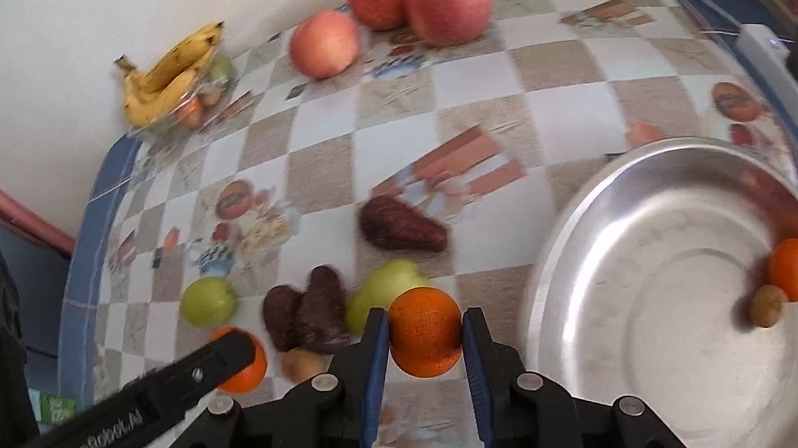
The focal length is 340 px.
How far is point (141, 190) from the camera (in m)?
0.38
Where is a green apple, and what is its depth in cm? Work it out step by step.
Pixel: (381, 290)
Endpoints: (345, 317), (418, 268)
Size in pixels = sqrt((418 - 345)**2 + (317 - 268)**2) = 88 px
Real size ~ 4.9 cm
Distance = focal length * real size / size in pixels = 340 * 4.9 / 88 = 18.9 cm
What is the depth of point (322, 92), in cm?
30.6
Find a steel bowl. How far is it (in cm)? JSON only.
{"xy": [636, 237], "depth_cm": 17.6}
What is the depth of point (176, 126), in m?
0.40
